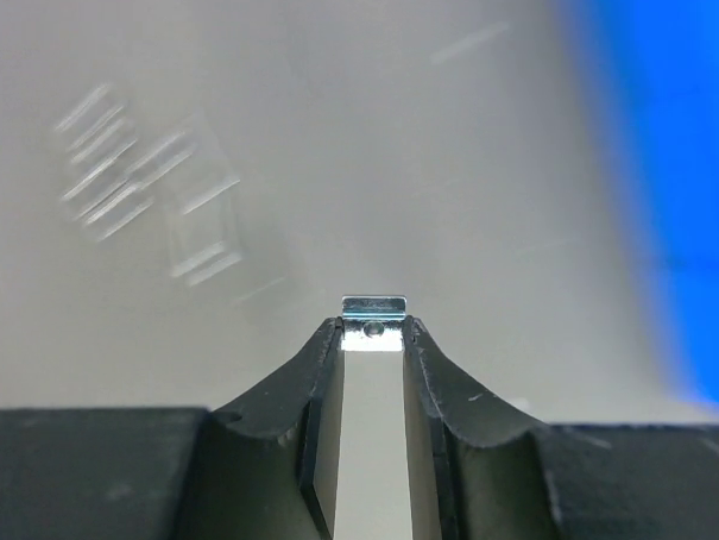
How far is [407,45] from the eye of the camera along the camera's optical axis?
226mm

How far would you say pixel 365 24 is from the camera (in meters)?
0.22

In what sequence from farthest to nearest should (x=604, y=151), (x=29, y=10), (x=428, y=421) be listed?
(x=604, y=151) > (x=29, y=10) > (x=428, y=421)

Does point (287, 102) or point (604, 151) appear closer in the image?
point (287, 102)

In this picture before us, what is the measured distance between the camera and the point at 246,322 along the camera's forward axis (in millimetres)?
233

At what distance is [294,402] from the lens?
0.08 meters

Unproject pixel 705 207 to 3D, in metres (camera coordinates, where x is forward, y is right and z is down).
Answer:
(0.181, 0.139, -0.025)

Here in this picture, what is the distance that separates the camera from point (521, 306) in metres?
0.25

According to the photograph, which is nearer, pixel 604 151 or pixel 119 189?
pixel 119 189

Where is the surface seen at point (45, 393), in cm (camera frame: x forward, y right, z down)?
(22.5, -15.2, 5.9)

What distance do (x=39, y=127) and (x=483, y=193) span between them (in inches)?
8.35

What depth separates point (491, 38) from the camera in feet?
0.75

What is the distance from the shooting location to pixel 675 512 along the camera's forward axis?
2.9cm

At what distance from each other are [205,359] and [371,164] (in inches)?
5.02

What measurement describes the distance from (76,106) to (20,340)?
11.3 cm

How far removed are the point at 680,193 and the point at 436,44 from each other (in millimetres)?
131

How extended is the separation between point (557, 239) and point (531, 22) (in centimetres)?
11.2

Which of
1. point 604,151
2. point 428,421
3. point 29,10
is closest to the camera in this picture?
point 428,421

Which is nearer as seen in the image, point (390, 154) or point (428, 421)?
point (428, 421)

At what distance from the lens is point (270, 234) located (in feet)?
0.75

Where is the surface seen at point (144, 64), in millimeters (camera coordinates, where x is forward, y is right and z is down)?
(213, -99, -94)

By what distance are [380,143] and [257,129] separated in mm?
60

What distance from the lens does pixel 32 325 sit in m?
0.22
